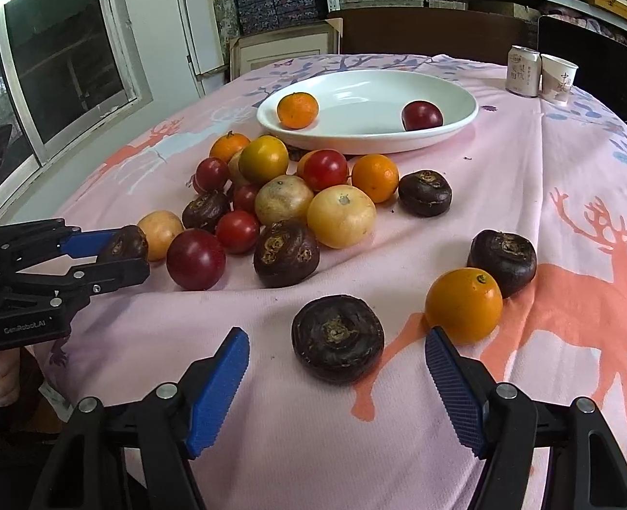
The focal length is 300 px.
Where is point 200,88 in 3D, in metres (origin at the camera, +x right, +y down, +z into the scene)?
(-0.637, -0.900, 1.365)

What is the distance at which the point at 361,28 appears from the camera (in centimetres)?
105.5

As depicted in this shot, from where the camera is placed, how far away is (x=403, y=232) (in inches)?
7.63

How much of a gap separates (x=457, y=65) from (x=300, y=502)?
28.86 inches

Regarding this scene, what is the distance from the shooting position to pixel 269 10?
4.000ft

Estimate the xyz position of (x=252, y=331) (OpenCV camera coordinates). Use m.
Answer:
(-0.033, 0.041, 0.154)

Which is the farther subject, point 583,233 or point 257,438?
point 583,233

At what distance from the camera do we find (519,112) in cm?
31.6

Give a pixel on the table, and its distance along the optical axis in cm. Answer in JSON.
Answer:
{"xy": [579, 166], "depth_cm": 20.5}

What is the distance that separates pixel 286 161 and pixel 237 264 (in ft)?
0.27

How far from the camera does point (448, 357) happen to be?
0.09 metres

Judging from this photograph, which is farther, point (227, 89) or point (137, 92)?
point (137, 92)

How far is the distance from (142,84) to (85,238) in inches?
55.51

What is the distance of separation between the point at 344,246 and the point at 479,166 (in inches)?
6.41

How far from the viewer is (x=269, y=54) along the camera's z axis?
4.152 feet

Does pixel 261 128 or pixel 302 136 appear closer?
pixel 302 136

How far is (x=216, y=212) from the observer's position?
218mm

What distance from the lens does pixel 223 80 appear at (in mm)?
1477
